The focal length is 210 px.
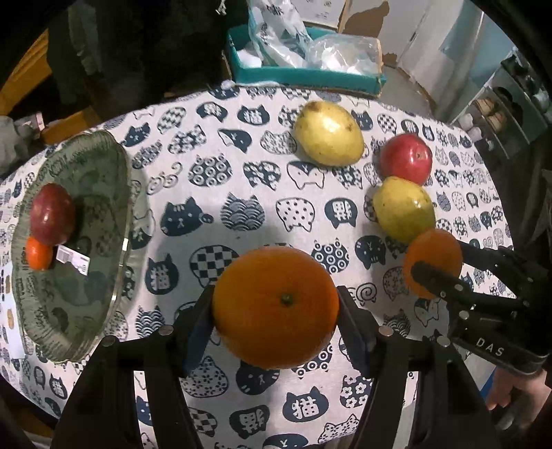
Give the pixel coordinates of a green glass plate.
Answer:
(86, 166)

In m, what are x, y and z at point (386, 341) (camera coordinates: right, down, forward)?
(0.042, 0.041, 0.064)

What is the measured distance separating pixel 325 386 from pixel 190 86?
0.837 meters

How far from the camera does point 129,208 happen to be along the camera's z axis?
0.126 meters

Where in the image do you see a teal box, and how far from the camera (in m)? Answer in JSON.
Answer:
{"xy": [304, 74], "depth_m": 0.324}

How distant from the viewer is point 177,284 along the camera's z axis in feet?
0.502

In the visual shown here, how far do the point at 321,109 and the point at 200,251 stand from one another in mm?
167

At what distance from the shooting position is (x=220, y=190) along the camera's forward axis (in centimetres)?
18.3

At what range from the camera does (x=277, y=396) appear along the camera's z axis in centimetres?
13.8

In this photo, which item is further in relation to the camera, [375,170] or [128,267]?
[375,170]

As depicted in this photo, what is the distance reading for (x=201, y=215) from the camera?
0.173m

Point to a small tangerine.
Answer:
(38, 254)

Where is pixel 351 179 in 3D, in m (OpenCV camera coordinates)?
(0.090, -0.063, 0.233)

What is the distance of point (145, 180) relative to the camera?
0.185 meters

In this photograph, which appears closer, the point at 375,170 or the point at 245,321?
the point at 245,321

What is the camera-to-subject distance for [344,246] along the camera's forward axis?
20.4 cm

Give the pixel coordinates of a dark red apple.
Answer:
[52,214]

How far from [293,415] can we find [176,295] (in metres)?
0.143

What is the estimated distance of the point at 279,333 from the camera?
0.080 metres

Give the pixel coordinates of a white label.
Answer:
(72,259)

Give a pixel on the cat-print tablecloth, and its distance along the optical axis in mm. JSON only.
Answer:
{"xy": [242, 166], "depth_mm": 197}

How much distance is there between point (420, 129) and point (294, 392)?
0.415m

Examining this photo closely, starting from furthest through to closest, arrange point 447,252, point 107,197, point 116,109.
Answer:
point 116,109 > point 107,197 > point 447,252
